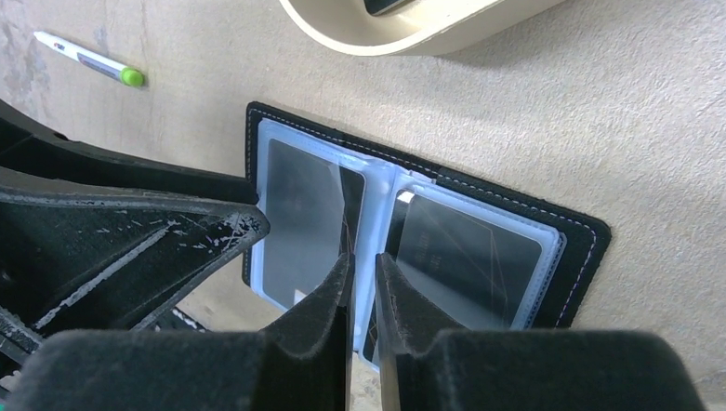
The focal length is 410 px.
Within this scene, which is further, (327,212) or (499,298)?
(327,212)

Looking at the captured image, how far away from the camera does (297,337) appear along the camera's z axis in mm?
74

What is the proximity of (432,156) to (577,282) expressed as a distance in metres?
0.064

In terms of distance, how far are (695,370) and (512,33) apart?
11.6cm

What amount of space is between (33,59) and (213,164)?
0.223 meters

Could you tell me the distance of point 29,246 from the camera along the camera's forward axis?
0.128 m

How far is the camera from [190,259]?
150mm

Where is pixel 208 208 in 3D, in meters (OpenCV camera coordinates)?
(-0.056, 0.001, 0.146)

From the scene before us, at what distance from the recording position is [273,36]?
17.7 centimetres

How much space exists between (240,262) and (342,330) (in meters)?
0.163

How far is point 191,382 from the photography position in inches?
1.24

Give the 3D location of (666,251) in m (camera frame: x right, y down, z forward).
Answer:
(0.088, 0.013, 0.114)

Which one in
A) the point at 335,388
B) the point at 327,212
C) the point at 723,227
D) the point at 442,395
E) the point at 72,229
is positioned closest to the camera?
the point at 442,395

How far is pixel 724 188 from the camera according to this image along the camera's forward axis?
4.05 inches

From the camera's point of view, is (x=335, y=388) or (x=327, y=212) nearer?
(x=335, y=388)

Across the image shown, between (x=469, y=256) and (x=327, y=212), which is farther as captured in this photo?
(x=327, y=212)

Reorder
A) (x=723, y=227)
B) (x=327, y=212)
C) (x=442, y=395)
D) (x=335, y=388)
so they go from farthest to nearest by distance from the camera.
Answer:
(x=327, y=212) > (x=723, y=227) > (x=335, y=388) > (x=442, y=395)

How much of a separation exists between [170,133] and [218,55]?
0.223 ft

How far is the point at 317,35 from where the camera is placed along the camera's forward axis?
110 millimetres

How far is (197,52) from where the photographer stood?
0.684ft

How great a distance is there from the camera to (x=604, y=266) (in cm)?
12.4

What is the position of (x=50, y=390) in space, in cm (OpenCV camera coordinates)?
(-2.5, 1.5, 3.1)

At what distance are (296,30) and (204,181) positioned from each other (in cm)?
7.6
